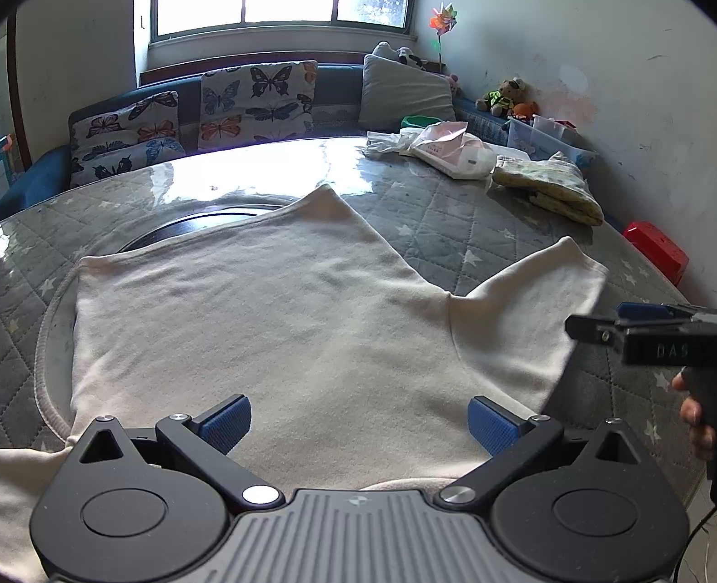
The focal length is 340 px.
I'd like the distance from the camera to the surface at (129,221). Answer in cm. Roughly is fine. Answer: 33 centimeters, roughly.
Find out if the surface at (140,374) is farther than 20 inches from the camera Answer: no
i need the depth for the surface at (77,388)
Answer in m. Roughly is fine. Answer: Somewhere near 0.16 meters.
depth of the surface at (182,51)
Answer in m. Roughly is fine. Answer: The depth is 1.66 meters.
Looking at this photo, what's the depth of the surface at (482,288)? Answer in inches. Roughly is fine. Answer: Close to 10 inches.
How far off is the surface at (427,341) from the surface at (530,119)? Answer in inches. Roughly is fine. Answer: 71 inches or so.
